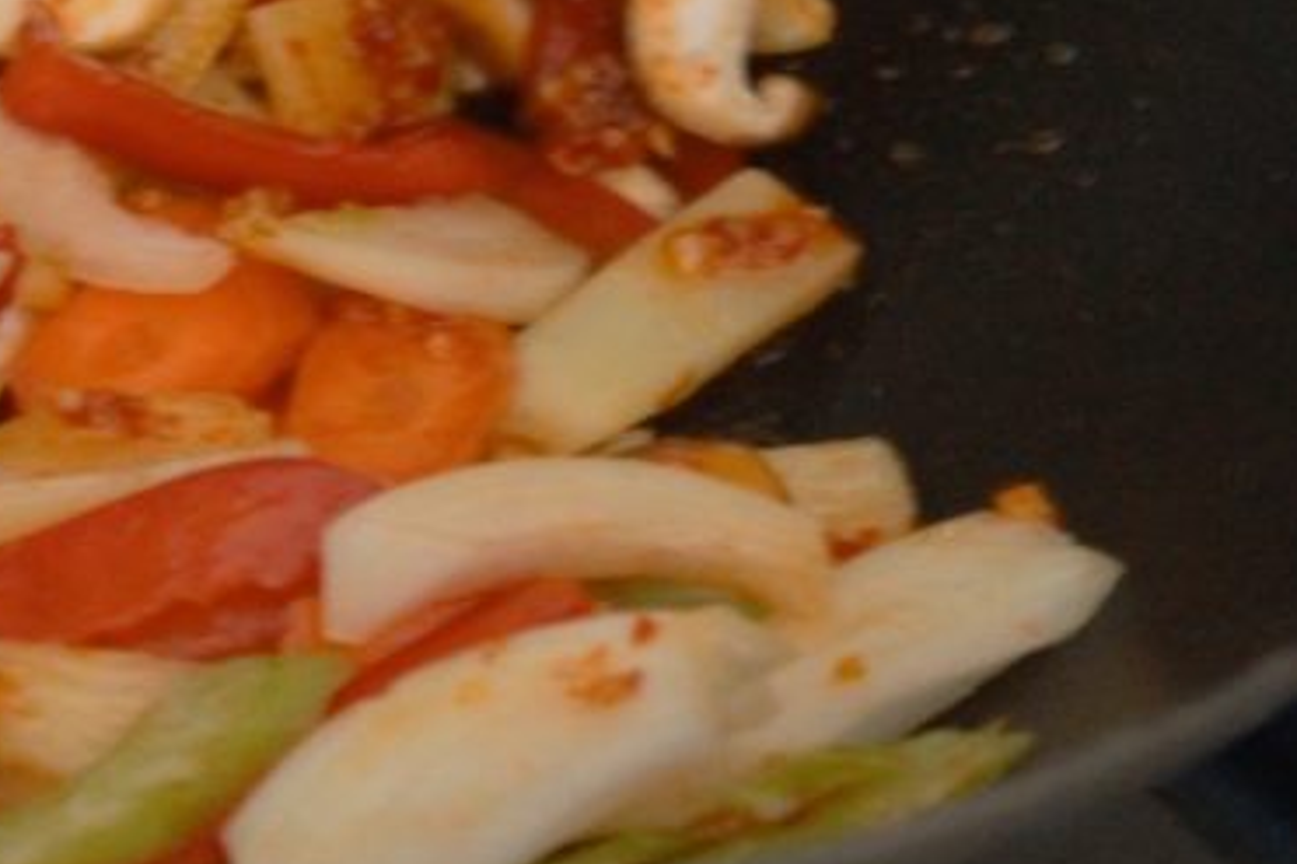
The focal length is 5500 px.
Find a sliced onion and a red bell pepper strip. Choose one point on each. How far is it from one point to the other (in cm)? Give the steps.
Sliced onion: pixel (564, 536), depth ~ 52.0 cm
Red bell pepper strip: pixel (19, 599), depth ~ 51.7 cm
Difference across the image ~ 5.2 cm
Depth difference = 52.0 - 51.7 = 0.3 cm
Straight-line distance = sqrt(difference across the image**2 + depth difference**2) = sqrt(5.2**2 + 0.3**2) = 5.2 cm
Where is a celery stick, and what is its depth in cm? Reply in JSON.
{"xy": [78, 809], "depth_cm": 48.9}
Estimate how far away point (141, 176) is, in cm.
58.3
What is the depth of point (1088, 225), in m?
0.573
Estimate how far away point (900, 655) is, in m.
0.513
